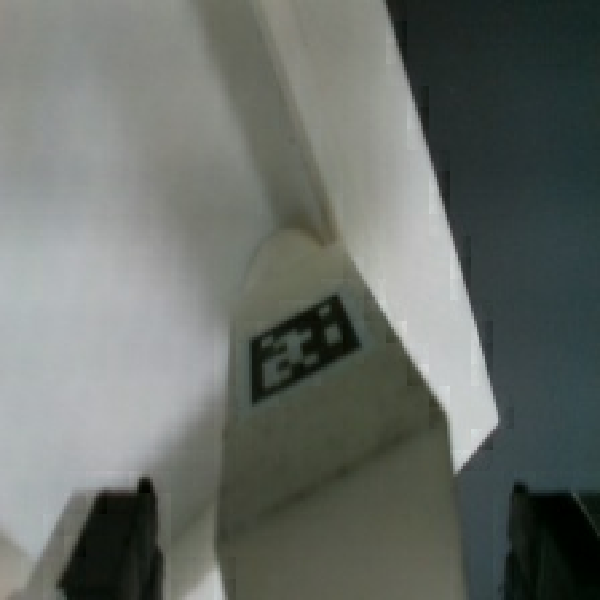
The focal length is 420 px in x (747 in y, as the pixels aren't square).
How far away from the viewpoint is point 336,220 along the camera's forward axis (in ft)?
0.378

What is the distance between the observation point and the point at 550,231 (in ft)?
0.513

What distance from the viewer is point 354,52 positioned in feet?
0.356

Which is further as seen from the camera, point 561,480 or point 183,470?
point 561,480

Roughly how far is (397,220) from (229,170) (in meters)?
0.054

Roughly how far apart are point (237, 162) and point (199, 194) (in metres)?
0.013

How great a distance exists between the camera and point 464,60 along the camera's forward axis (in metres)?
0.143

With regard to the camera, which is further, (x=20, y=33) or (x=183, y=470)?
(x=183, y=470)

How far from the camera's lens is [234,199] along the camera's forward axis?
13.7 centimetres

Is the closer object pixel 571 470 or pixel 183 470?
pixel 183 470

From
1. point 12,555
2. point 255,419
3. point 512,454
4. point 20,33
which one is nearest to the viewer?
point 255,419

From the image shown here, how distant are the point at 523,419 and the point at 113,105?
0.523 ft

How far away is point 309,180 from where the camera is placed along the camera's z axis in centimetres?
13.9

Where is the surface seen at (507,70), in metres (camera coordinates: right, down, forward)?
(0.070, -0.043, 0.146)

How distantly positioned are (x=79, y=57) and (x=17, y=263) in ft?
0.134

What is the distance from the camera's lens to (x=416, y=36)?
5.49 inches

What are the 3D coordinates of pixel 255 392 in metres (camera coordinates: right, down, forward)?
(-0.009, 0.010, 0.078)

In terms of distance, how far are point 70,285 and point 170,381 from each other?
0.114 feet

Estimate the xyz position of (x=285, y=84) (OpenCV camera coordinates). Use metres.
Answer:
(-0.005, -0.032, 0.114)

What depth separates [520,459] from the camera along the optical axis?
16.8cm

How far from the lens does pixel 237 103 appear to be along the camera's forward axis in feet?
0.435

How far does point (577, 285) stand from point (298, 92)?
121mm

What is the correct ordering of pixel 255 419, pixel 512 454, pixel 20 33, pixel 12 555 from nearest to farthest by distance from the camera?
pixel 255 419 < pixel 20 33 < pixel 12 555 < pixel 512 454
